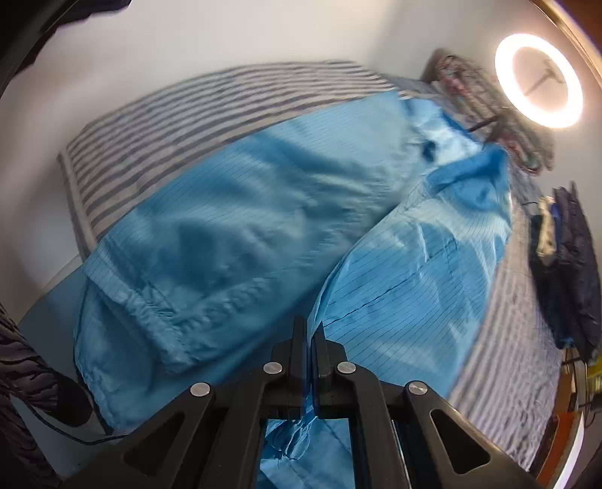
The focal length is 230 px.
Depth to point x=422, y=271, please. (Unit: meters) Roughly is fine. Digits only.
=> 0.19
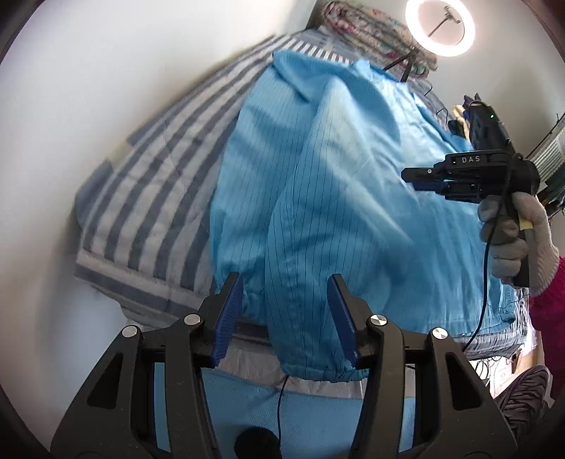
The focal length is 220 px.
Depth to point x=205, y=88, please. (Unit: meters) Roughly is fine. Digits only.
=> 0.23
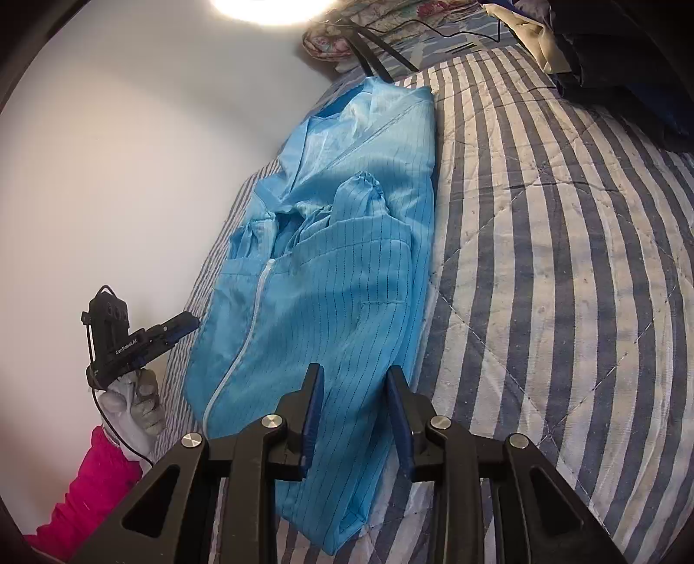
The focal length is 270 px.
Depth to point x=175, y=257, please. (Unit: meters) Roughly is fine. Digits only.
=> 0.57
